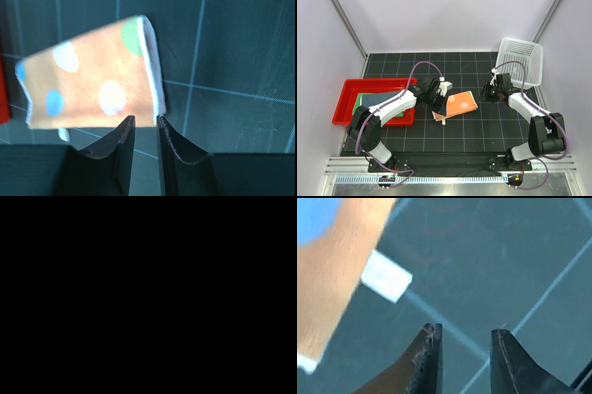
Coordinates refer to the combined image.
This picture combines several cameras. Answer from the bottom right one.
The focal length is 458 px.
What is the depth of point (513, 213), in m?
0.259
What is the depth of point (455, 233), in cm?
24.6
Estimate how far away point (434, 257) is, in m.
0.245
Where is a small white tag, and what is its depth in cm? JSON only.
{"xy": [385, 277], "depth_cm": 23.5}
